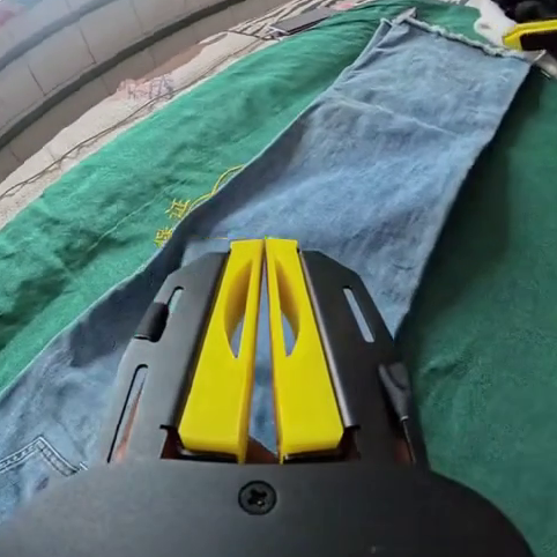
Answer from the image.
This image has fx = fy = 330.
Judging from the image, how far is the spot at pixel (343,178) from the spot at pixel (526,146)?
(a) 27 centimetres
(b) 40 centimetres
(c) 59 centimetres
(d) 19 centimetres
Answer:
(a)
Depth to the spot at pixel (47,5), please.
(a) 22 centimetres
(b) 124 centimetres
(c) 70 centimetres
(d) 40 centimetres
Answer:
(c)
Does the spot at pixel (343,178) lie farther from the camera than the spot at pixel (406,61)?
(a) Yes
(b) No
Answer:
(b)
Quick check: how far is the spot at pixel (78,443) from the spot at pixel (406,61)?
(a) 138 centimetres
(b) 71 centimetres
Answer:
(b)
